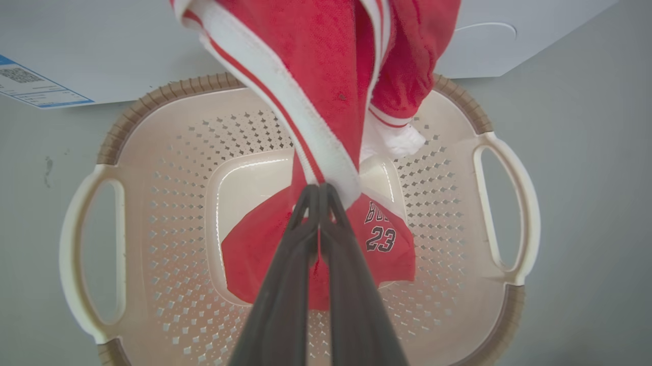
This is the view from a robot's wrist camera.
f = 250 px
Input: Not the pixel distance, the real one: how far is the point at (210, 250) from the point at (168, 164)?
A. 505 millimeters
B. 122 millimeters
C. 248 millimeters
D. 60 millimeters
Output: B. 122 millimeters
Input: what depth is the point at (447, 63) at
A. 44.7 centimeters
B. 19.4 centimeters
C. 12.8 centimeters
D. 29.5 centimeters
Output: D. 29.5 centimeters
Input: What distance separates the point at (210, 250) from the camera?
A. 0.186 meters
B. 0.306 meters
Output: B. 0.306 meters
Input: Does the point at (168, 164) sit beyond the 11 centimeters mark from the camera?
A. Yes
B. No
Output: A. Yes
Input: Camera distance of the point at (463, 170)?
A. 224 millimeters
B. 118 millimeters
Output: A. 224 millimeters
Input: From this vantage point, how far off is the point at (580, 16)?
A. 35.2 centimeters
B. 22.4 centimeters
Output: B. 22.4 centimeters
